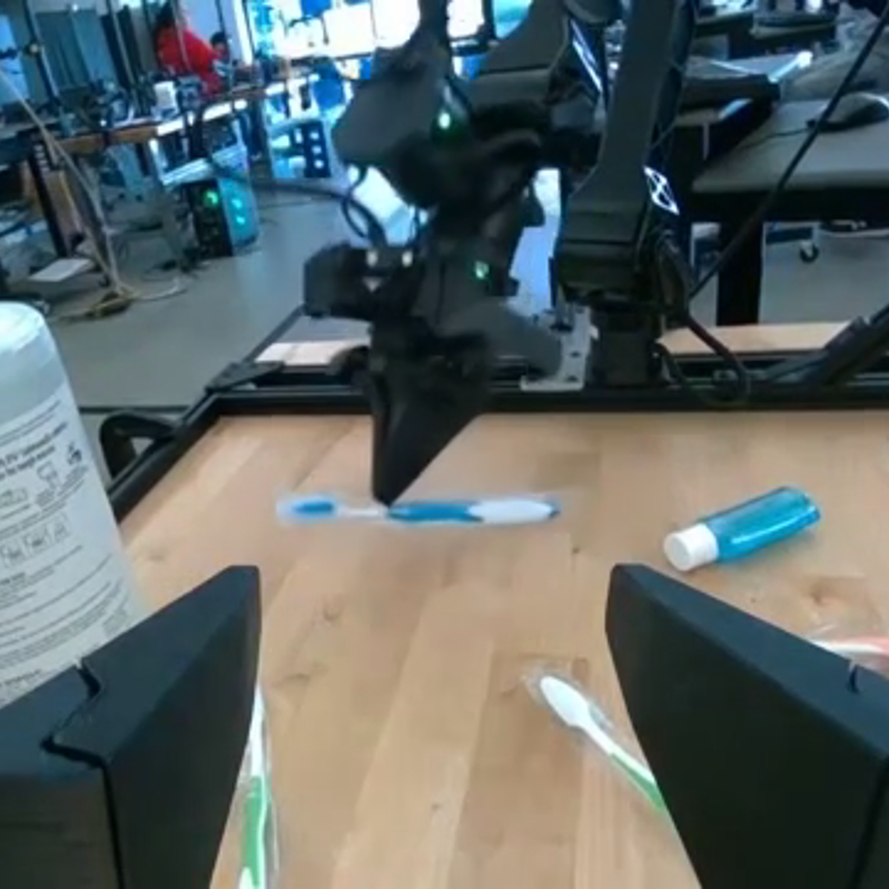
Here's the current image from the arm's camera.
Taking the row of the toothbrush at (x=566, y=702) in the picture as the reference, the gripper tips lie above it.
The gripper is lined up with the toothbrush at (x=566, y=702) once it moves 8.6 cm right and 18.0 cm down.
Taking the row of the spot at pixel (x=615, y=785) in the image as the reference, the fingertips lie above it.
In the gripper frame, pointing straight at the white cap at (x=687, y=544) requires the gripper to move down.
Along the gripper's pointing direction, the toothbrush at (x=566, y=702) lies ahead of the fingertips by 21.2 cm.
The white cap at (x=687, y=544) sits 38.4 cm from the gripper's fingertips.
